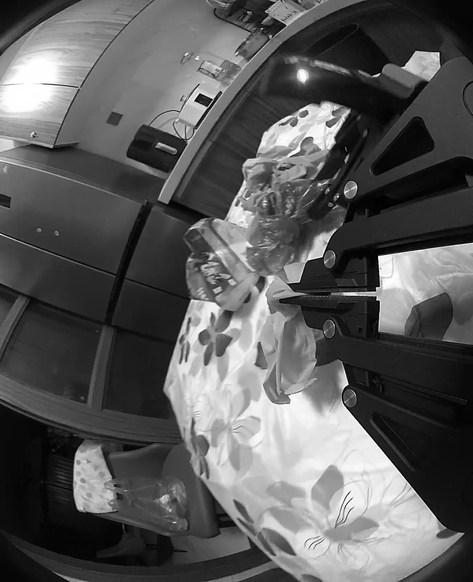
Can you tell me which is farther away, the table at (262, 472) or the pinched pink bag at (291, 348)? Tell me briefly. The table is more distant.
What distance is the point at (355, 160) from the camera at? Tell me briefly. Roughly 11.7cm.
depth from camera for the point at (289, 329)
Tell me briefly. Close to 13.3cm.
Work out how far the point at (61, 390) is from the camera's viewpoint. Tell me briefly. Its depth is about 73.1cm.
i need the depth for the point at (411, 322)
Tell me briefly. Its depth is about 11.2cm.
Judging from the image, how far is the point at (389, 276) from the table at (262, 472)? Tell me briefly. Estimated: 21.2cm.
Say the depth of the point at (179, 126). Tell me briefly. 100.6cm or so.
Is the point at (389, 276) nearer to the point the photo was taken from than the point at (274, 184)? Yep.
